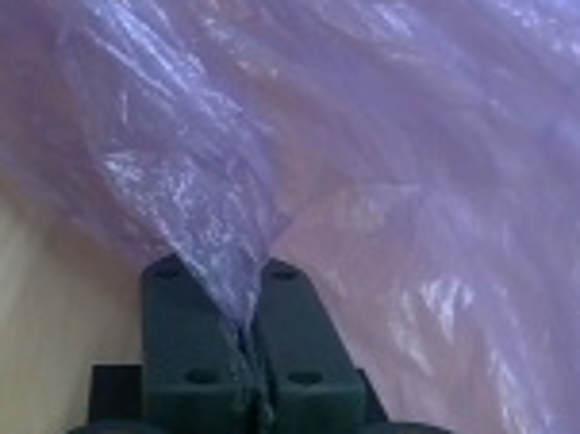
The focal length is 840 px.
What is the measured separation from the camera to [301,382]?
0.278 ft

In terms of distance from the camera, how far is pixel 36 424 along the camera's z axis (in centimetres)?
10.3

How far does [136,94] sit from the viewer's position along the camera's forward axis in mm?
116

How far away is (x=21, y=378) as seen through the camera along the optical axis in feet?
0.350
